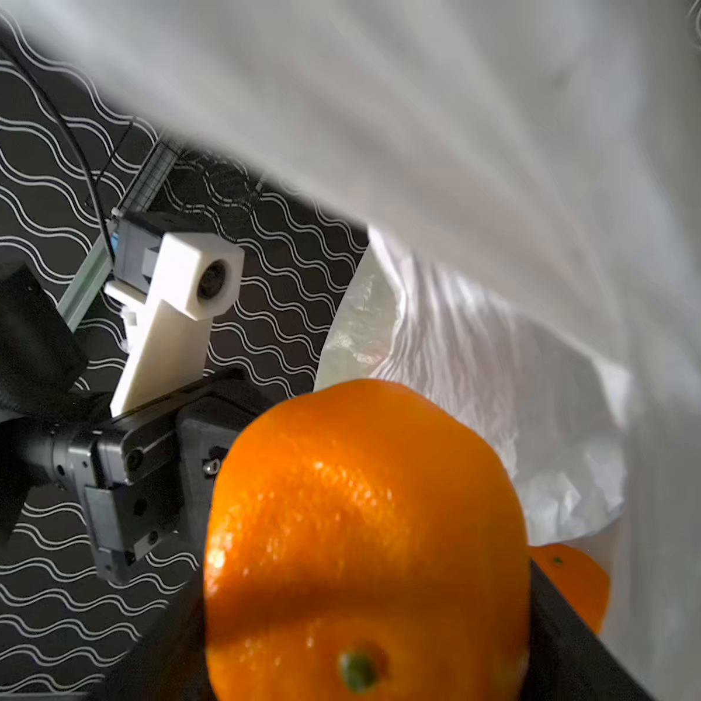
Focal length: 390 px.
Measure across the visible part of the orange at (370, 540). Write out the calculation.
Actual size: about 5.9 cm
Edge pixels: (207, 540), (526, 540)
Size in the image = 526 - 207 = 319 px
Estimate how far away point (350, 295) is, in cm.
57.7
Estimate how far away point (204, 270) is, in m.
0.17
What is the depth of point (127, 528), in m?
0.16
